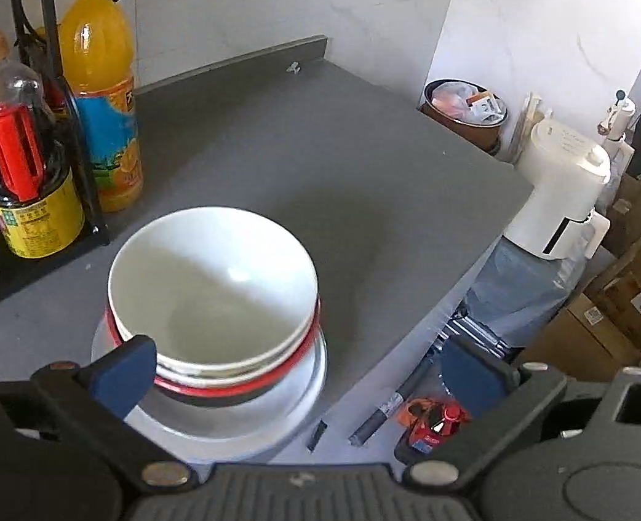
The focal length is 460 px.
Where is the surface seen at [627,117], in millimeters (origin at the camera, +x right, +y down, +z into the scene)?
(985, -435, 1170)

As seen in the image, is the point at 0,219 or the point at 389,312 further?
the point at 389,312

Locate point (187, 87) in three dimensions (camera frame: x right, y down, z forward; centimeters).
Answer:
(-21.3, -27.7, 67.8)

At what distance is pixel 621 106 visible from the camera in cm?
97.5

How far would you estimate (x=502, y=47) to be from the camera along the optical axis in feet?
3.701

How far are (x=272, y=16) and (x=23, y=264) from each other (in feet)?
1.931

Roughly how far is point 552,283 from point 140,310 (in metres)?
0.889

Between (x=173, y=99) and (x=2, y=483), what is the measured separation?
2.330 ft

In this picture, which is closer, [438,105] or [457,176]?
[457,176]

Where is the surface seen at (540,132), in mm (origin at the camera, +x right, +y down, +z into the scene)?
(466, -262, 862)

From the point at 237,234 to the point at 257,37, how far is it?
0.517 metres

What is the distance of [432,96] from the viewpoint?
44.70 inches

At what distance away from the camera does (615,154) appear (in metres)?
1.271

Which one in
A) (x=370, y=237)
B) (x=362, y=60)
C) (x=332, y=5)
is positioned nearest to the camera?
(x=370, y=237)

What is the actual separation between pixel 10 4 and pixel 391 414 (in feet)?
4.025

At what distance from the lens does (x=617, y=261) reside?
3.611 feet

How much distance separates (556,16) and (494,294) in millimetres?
752

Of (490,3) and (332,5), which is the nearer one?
(332,5)

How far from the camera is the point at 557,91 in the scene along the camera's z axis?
1.083m

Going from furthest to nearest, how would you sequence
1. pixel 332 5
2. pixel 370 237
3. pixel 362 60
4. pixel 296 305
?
pixel 362 60 → pixel 332 5 → pixel 370 237 → pixel 296 305

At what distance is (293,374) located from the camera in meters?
0.384

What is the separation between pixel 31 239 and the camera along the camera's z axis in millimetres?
405

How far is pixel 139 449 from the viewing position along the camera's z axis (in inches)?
2.62
